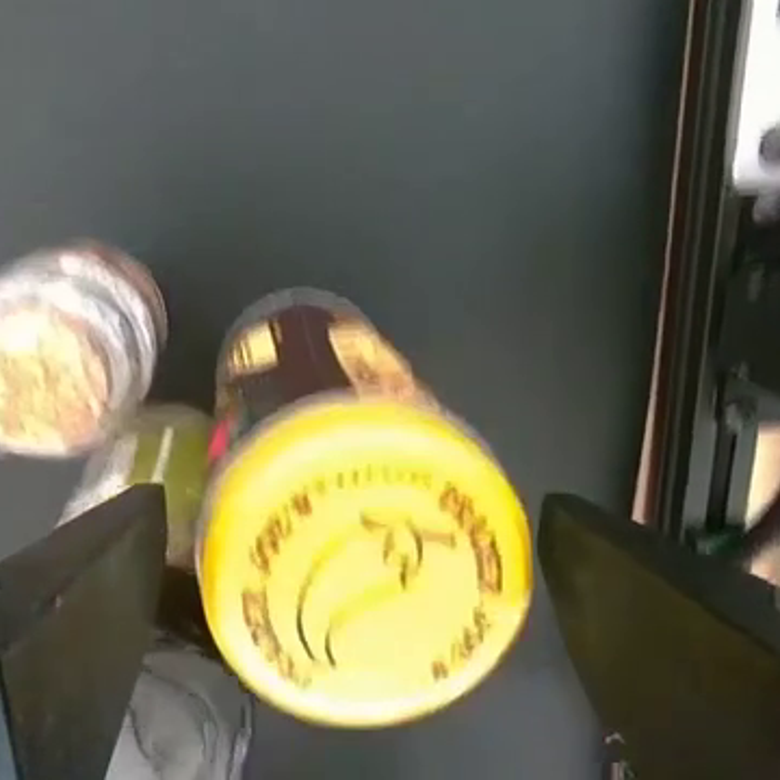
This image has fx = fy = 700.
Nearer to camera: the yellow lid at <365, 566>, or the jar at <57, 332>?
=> The yellow lid.
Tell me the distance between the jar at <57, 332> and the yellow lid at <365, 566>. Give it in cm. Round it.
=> 8 cm.
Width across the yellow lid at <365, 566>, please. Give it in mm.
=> 47 mm.
